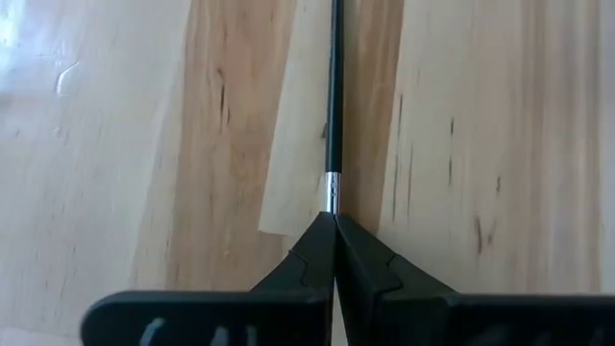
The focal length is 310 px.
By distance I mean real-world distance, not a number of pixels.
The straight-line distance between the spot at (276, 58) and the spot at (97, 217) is 90mm.
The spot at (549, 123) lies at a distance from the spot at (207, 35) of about 137mm.
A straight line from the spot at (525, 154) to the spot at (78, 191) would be 168mm long.
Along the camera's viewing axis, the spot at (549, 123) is 117mm out.
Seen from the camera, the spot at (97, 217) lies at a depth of 114mm.
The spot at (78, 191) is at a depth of 116mm.
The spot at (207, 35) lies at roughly 123mm from the camera.
